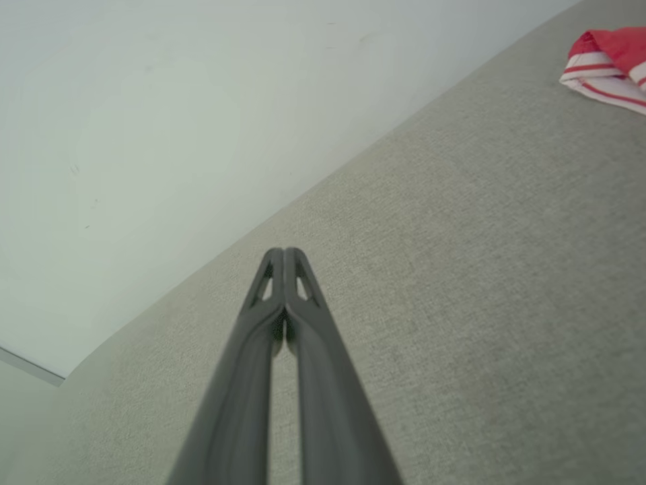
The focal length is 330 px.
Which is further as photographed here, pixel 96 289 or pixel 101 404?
pixel 96 289

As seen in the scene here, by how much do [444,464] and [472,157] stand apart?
21.4cm

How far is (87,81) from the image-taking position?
49.2 centimetres

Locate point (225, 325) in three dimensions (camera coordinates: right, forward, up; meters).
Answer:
(-0.099, 0.324, -0.083)

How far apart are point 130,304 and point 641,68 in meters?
0.925

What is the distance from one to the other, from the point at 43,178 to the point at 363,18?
64.7 centimetres

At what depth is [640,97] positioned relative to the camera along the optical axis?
8.49 inches

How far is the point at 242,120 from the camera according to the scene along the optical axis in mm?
561

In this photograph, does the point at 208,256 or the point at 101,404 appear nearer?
the point at 101,404

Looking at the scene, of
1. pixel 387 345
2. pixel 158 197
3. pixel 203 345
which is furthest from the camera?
pixel 158 197

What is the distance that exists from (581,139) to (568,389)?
16.0 centimetres

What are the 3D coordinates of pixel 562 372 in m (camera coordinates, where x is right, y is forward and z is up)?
(0.101, 0.149, -0.055)

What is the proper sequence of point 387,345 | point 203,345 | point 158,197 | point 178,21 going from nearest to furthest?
point 387,345, point 203,345, point 178,21, point 158,197

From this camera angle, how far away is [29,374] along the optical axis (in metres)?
0.888

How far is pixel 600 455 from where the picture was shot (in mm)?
127

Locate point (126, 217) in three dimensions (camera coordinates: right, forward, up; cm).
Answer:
(-40.7, 63.8, 5.3)

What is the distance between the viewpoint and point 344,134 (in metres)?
0.598

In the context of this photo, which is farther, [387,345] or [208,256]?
[208,256]

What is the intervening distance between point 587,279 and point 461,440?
0.313ft

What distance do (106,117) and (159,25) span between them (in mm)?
183

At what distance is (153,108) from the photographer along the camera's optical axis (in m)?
0.528

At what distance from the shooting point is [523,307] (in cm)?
17.5

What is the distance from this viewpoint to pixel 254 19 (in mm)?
479
